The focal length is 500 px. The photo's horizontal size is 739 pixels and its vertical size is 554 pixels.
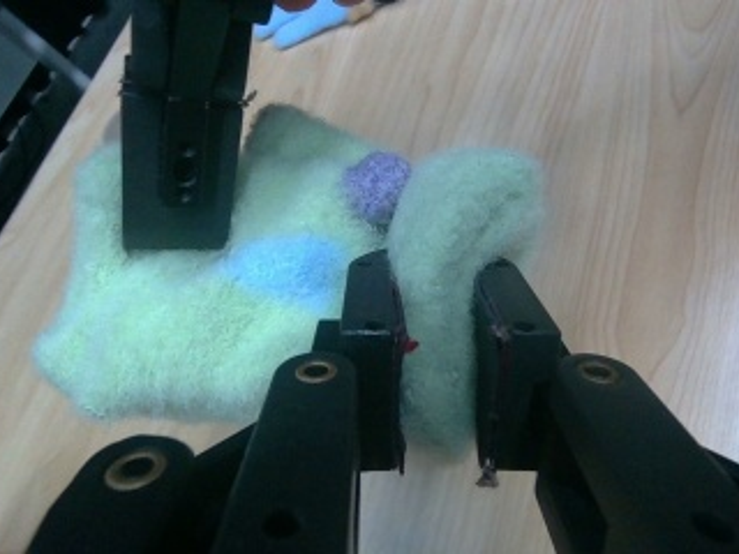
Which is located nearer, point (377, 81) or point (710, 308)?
point (710, 308)

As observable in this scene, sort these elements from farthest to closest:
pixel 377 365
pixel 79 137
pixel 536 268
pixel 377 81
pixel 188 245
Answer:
pixel 79 137 → pixel 377 81 → pixel 536 268 → pixel 188 245 → pixel 377 365

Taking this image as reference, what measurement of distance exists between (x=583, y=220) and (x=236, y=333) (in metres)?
0.173

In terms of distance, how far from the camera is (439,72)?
28.8cm

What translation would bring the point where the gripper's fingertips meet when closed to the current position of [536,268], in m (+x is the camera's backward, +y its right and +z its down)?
(-0.103, 0.061, -0.011)

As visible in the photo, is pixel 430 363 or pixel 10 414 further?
pixel 10 414

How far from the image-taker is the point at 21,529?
28.1 centimetres

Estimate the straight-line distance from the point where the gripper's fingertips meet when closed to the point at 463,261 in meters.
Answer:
0.030

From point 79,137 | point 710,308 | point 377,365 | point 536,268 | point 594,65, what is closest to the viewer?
point 377,365

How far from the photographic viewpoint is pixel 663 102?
223 mm

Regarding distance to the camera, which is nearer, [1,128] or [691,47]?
[691,47]

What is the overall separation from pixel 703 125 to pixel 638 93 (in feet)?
0.109

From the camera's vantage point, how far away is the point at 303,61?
346 millimetres

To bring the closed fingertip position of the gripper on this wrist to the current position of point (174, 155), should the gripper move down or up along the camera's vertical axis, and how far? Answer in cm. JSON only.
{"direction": "up", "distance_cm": 2.8}

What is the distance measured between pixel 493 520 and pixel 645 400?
146mm

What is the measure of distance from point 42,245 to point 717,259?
0.437m

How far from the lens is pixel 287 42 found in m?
0.356

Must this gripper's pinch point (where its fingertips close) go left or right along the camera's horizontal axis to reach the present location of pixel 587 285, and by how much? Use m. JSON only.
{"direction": "right", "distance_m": 0.078}

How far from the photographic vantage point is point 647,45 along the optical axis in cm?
23.9

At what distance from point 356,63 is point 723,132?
0.209 m

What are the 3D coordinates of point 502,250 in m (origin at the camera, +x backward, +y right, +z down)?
(-0.090, 0.024, -0.005)

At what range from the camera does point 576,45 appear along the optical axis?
0.841 feet

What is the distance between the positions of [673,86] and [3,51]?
1779 mm

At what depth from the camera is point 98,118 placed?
43.8cm

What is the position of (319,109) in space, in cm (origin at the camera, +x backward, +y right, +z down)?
(-31.7, -3.1, -10.6)

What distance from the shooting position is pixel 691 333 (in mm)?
182

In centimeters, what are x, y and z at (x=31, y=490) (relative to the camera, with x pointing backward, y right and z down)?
(-29.0, -19.4, 12.3)
